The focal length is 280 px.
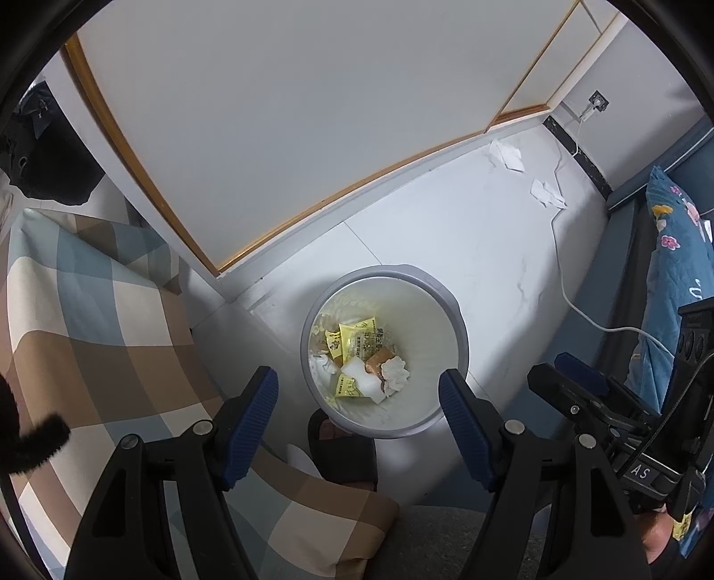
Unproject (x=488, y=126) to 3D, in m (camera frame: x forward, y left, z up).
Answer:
(0.595, -0.379, 0.506)

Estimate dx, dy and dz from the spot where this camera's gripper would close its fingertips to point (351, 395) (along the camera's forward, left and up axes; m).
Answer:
(0.318, 0.006, -0.120)

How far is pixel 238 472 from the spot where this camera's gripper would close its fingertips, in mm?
75

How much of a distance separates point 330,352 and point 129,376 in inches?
13.78

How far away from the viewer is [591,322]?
446 millimetres

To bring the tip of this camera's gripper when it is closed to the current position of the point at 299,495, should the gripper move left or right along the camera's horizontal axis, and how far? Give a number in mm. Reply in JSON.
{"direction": "left", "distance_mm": 49}

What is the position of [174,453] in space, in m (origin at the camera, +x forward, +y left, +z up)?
(0.060, 0.054, -0.045)

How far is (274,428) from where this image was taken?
474mm

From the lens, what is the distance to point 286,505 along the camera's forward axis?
7.21 inches

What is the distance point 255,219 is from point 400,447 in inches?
19.06

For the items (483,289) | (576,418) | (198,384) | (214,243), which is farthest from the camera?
(483,289)

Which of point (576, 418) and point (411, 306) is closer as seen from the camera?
point (576, 418)

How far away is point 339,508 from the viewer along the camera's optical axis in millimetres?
184

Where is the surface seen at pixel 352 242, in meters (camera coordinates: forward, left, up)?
(0.582, 0.006, 0.134)

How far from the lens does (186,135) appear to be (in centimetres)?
16.4

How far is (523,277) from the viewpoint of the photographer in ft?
2.047

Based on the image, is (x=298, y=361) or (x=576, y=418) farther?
(x=298, y=361)

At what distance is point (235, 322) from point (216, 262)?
168 millimetres

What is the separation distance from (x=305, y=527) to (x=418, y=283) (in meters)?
0.299

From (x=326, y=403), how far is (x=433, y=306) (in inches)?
7.28

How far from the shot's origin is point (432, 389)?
345mm

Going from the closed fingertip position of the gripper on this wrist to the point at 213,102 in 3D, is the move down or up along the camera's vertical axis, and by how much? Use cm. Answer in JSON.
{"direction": "up", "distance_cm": 19.7}

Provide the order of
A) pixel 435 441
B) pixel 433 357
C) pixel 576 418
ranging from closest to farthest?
1. pixel 576 418
2. pixel 433 357
3. pixel 435 441

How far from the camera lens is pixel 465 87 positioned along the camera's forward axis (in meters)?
0.353

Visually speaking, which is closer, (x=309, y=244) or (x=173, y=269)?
(x=173, y=269)

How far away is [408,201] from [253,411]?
634 mm

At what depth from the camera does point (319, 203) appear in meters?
0.454
